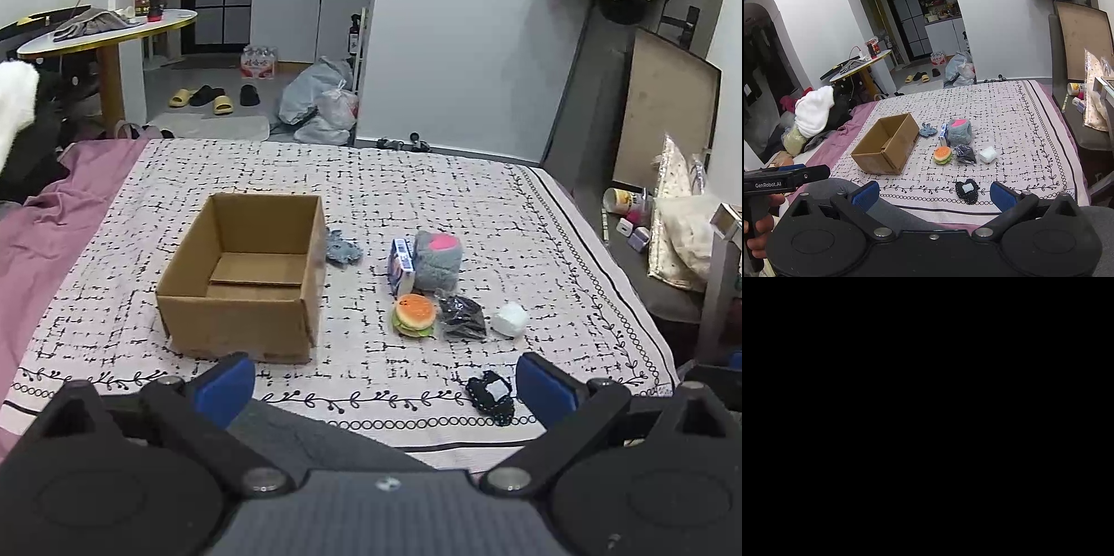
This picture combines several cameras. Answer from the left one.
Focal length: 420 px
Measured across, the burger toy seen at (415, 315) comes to 54 millimetres.
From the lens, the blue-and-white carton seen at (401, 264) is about 524 millimetres away.
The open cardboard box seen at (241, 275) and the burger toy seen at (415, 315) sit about 235 millimetres from each other.
